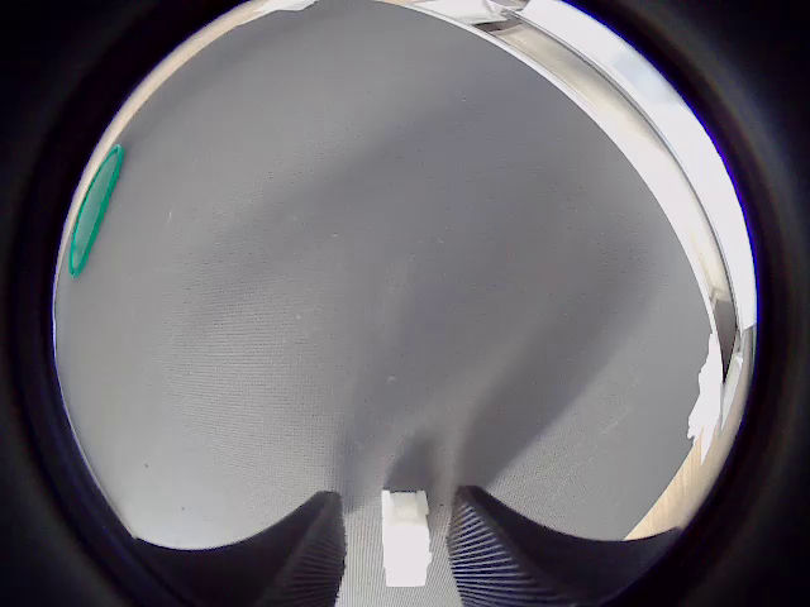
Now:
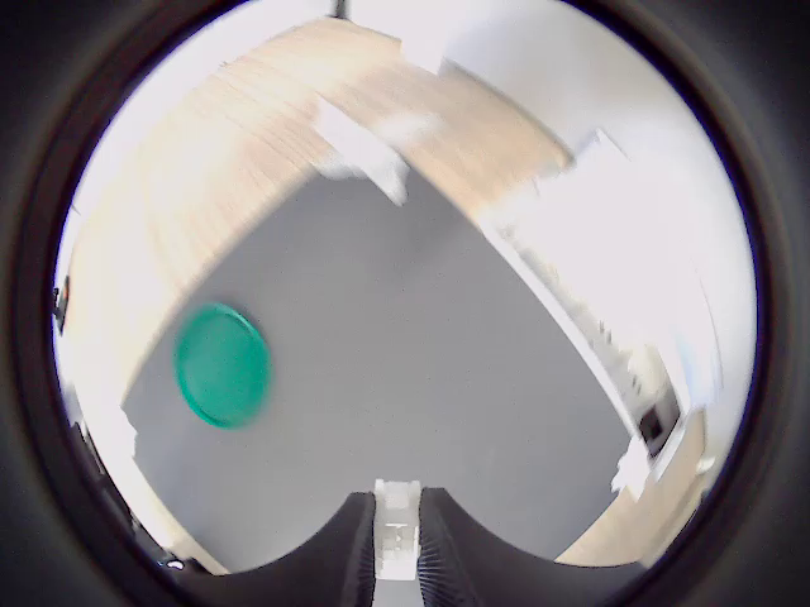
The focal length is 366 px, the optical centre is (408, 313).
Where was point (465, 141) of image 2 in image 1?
out of view
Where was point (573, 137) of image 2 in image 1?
out of view
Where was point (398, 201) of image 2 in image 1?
[299, 8]
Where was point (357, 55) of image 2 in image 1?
out of view
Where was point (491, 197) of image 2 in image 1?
out of view
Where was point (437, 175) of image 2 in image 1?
out of view
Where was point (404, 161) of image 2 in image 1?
out of view
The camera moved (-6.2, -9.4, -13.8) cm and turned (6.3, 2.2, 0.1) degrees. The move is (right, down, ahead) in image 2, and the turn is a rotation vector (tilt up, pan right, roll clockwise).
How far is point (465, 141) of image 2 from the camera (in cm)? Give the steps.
In image 1: out of view, so can't triangulate
Depth by eye: about 26.2 cm
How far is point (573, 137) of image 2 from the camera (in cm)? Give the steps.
In image 1: out of view, so can't triangulate
Depth by eye: about 23.3 cm
